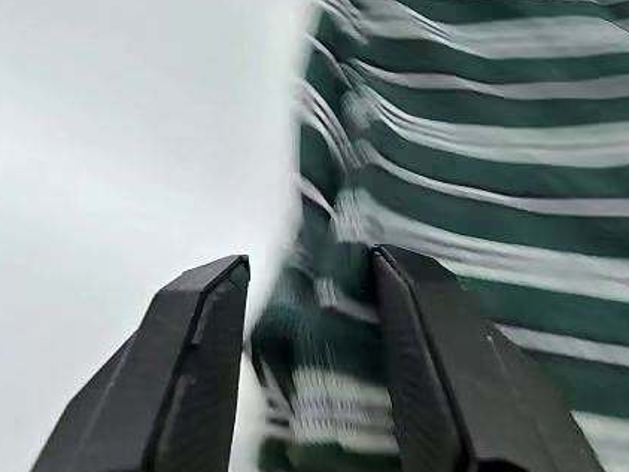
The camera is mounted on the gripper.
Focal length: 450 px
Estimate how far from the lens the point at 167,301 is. 7.3 cm
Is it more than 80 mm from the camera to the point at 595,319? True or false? true
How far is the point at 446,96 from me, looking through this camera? 14.3 cm
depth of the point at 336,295 9.5 cm
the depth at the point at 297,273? 10.4 cm
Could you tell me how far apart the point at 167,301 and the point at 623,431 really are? 9.3 cm
